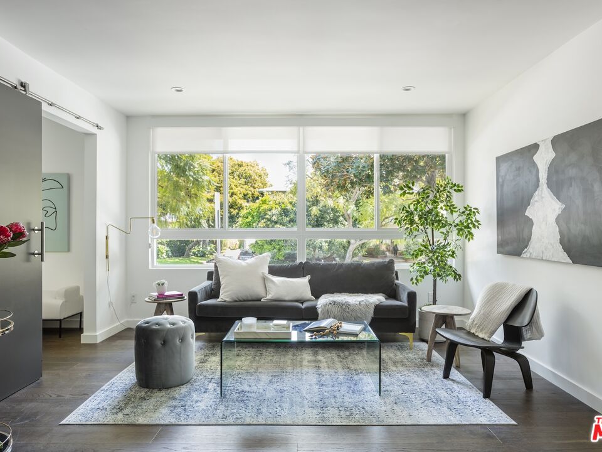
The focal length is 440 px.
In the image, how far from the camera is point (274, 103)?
192 inches

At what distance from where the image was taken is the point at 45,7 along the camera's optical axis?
9.05 ft

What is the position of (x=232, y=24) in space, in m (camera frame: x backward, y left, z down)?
(-2.99, 0.46, -1.38)

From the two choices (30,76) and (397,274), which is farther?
(397,274)

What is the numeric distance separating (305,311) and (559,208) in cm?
238

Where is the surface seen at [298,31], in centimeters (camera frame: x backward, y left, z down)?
(-310, 2, -138)

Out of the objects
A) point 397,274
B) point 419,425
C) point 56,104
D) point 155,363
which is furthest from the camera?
point 397,274

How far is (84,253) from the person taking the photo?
15.3 feet

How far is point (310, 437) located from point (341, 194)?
3.41 m

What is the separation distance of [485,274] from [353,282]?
1.43 m

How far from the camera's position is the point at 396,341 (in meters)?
4.62

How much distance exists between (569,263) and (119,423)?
10.7 feet

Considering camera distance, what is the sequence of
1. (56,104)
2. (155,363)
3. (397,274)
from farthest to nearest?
(397,274) → (56,104) → (155,363)

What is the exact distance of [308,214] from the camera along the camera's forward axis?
547cm

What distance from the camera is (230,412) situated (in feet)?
9.23

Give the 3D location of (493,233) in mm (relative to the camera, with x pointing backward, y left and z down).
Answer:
(-4524, -1994, 81)

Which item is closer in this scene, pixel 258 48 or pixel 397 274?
pixel 258 48

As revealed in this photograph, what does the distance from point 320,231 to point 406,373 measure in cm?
228

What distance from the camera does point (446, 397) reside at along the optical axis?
10.1ft

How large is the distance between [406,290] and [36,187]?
3429 mm

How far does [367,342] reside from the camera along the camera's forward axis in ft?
10.3

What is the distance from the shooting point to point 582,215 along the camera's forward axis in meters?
3.00
